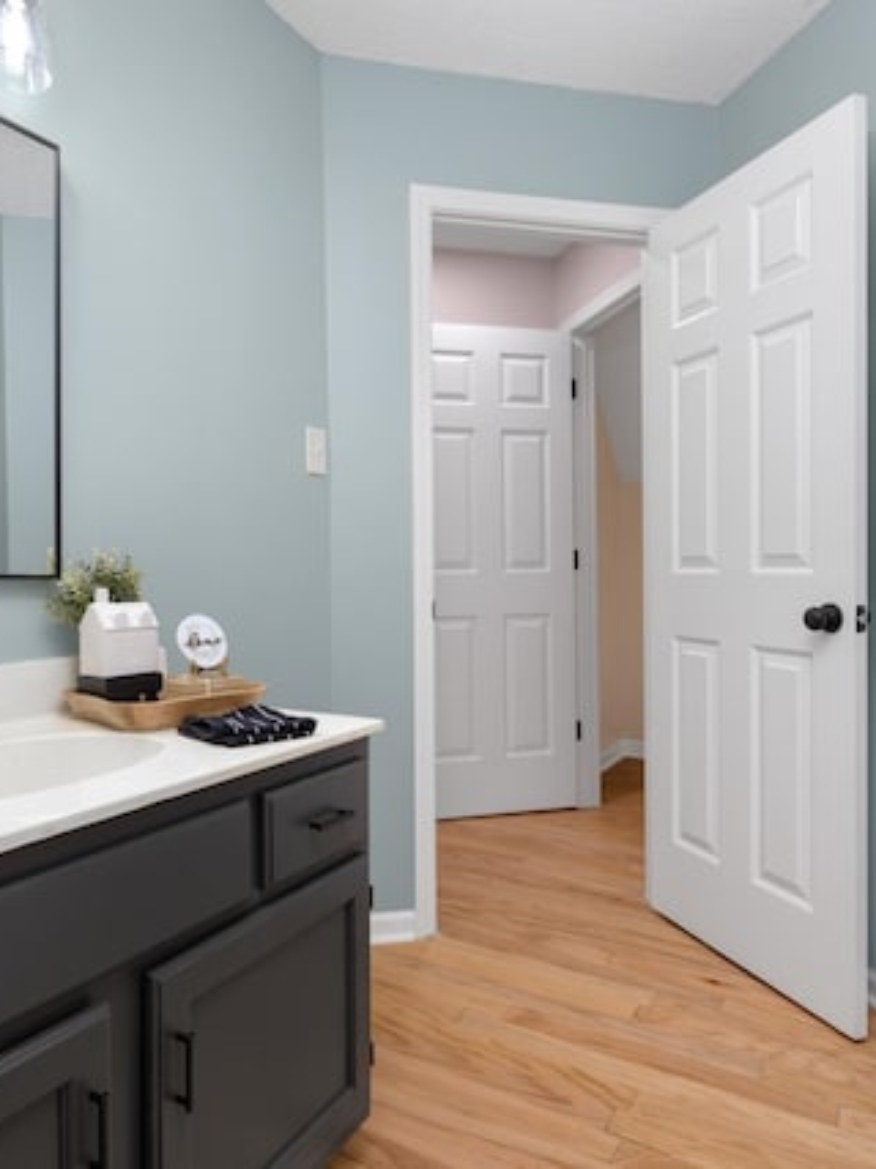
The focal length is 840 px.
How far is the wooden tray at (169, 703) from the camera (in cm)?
144.5
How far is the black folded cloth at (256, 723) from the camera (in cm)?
129.4
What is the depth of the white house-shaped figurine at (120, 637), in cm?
147.1
